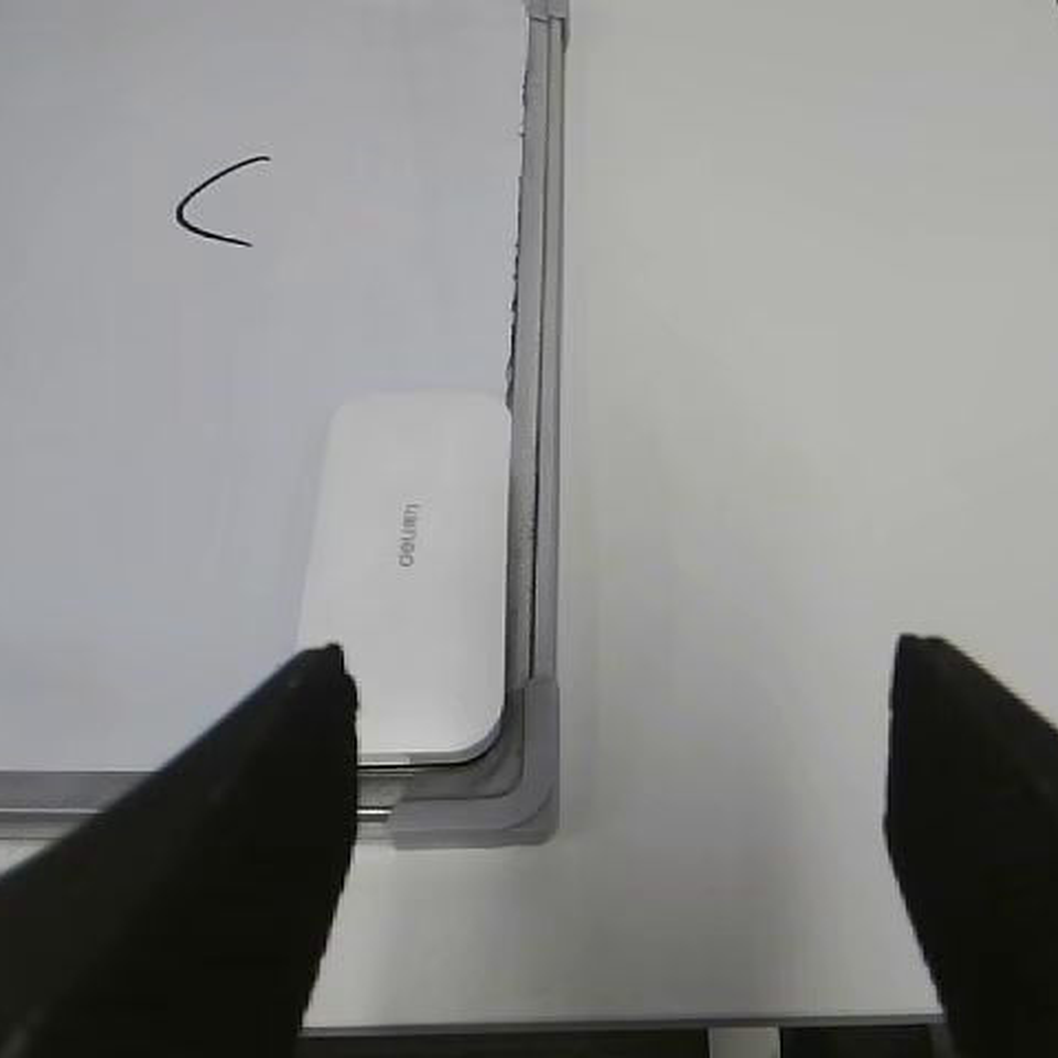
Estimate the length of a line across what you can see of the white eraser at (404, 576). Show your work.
Actual span ≈ 6.4 cm
Endpoints: (306, 574), (506, 579)
Span in pixels = √((506 - 306)² + (579 - 574)²) = 200 px
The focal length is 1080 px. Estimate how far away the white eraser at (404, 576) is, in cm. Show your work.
Depth = focal length × actual span / span in pixels = 1080 × 6.4 / 200 = 34.6 cm
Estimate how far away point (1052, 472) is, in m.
0.41
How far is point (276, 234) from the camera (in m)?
0.45
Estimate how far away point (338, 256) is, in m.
0.44
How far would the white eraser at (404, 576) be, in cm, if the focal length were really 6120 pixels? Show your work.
Depth = focal length × actual span / span in pixels = 6120 × 6.4 / 200 = 195.8 cm
